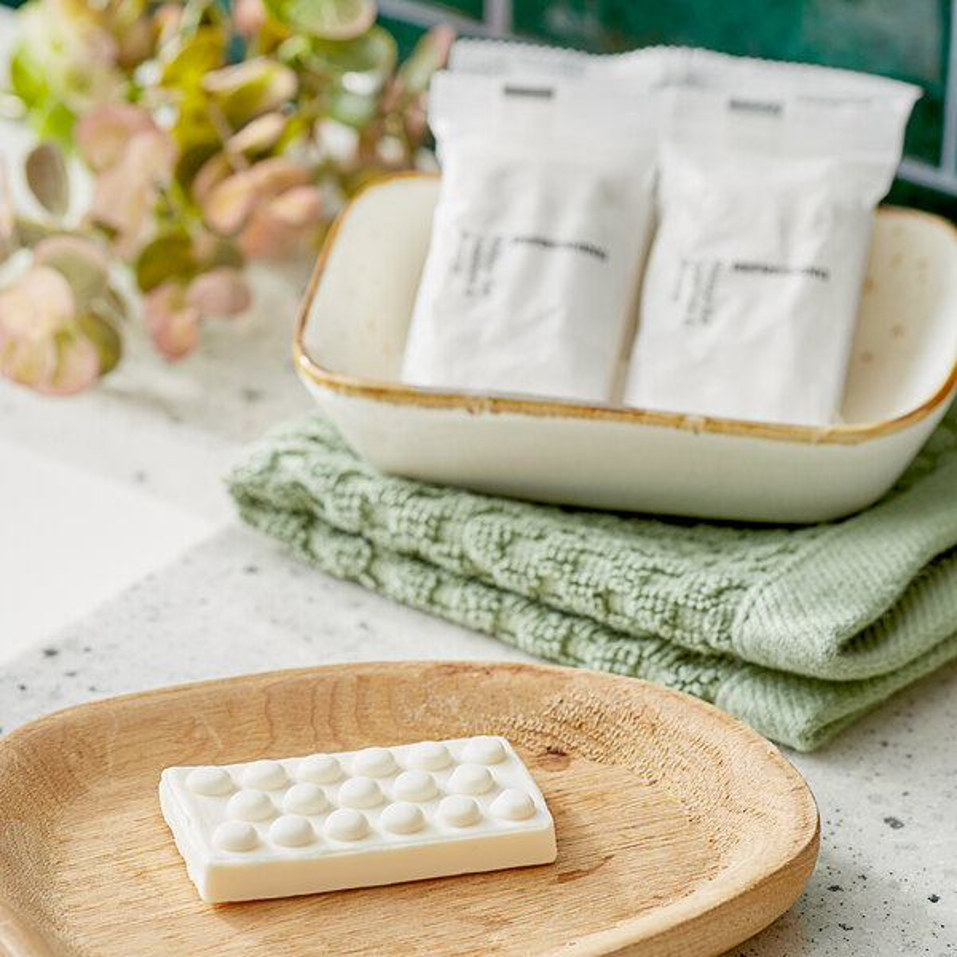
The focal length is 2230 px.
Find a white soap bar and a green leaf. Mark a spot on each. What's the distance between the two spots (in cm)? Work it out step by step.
White soap bar: at (354, 817), depth: about 43.4 cm
Green leaf: at (356, 55), depth: about 67.1 cm
Difference in the image plane: about 19.4 cm
Depth difference = 67.1 - 43.4 = 23.7 cm
Straight-line distance = sqrt(difference in the image plane^2 + depth difference^2) = sqrt(19.4^2 + 23.7^2) = 30.6 cm
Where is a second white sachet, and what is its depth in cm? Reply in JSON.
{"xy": [763, 243], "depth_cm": 55.1}
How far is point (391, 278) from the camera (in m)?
0.58
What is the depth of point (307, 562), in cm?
56.8
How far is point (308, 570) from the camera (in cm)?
56.7
